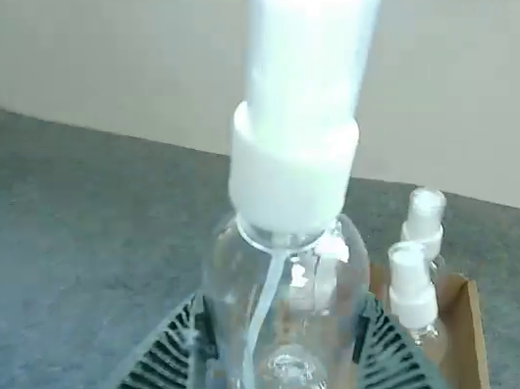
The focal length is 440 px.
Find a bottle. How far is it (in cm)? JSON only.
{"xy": [423, 228], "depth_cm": 24.0}
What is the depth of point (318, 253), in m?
0.094
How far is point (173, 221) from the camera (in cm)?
44.3
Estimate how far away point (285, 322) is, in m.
0.104
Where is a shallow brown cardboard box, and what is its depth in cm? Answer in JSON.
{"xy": [467, 367], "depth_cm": 29.6}
